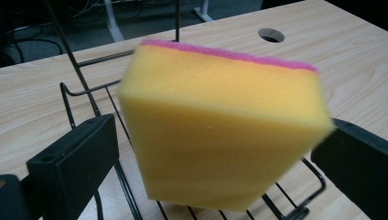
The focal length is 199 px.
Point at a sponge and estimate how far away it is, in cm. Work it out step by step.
Location: (220, 127)
Endpoints: (122, 114), (315, 145)
Size in pixels = √((315 − 122)² + (145 − 114)²) = 195 px
Real size ≈ 5.9 cm
Depth = focal length × real size / size in pixels = 199 × 5.9 / 195 = 6.0 cm
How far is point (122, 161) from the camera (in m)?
0.195
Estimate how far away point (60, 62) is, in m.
0.275
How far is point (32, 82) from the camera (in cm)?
24.8
